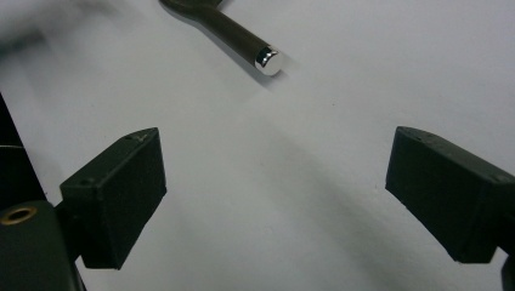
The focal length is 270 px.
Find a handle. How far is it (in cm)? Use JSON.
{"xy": [264, 57], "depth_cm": 17.8}
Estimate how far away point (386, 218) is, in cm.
13.2
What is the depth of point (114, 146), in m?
0.08
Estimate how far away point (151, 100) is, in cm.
21.8
